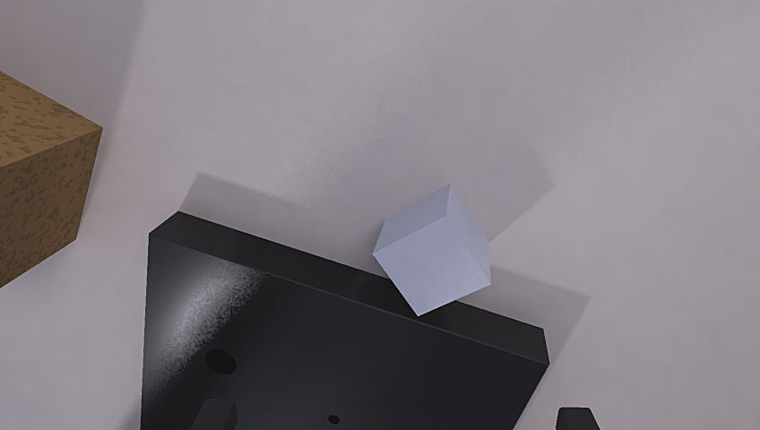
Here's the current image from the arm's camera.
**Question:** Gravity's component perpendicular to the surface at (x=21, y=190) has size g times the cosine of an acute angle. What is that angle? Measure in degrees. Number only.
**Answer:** 90

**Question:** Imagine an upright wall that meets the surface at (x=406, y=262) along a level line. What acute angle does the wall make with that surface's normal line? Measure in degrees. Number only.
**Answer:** 0

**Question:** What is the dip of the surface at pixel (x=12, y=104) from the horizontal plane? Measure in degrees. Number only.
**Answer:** 90

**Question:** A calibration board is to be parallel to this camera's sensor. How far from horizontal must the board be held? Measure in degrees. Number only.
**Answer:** 27

